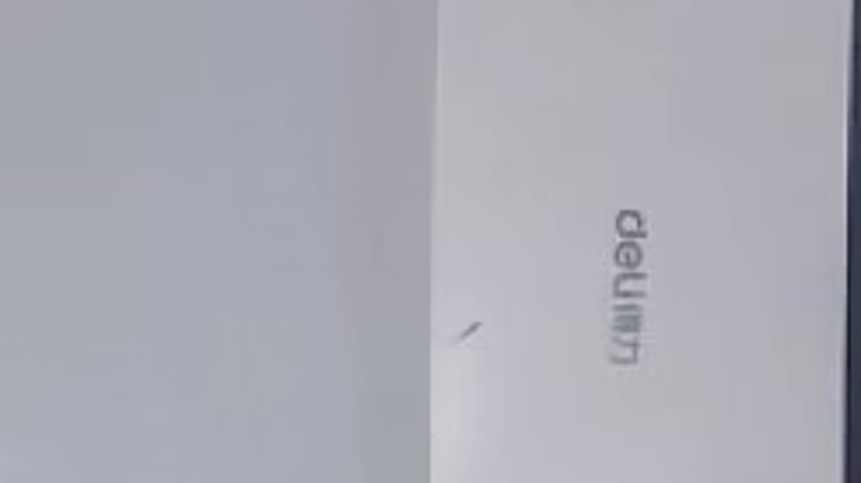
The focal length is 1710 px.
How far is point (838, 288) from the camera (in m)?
0.272
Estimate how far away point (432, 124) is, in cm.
32.0
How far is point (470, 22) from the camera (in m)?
0.292
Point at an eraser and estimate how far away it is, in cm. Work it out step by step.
Position in the image: (649, 281)
Opposite edges: (433, 277), (846, 284)
Span in pixels = √((846 - 433)² + (284 - 277)²) = 413 px
Physical span ≈ 6.8 cm
Depth = focal length × physical span / span in pixels = 1710 × 6.8 / 413 = 28.2 cm
